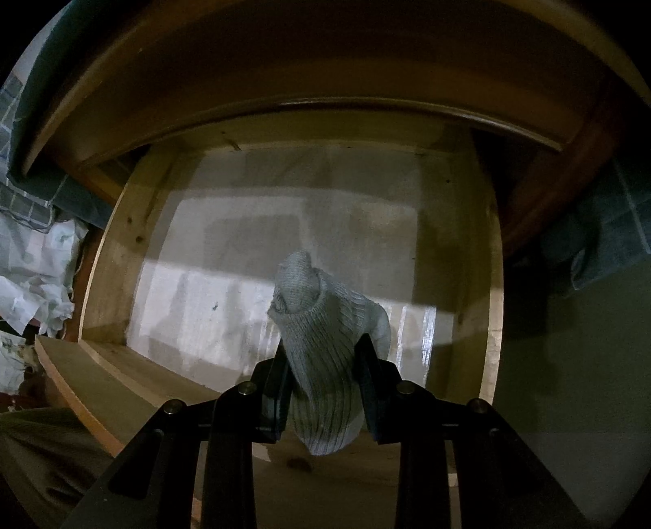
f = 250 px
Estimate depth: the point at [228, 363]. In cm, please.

About 20.5 cm from the camera.

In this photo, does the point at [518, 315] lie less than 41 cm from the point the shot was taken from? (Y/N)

Y

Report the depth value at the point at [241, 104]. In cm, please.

Somewhere near 8.5 cm.

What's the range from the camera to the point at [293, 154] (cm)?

Estimated at 25.5 cm.

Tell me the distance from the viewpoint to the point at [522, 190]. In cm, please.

I'd estimate 10.6 cm.

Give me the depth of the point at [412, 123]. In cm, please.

I'd estimate 19.5 cm.

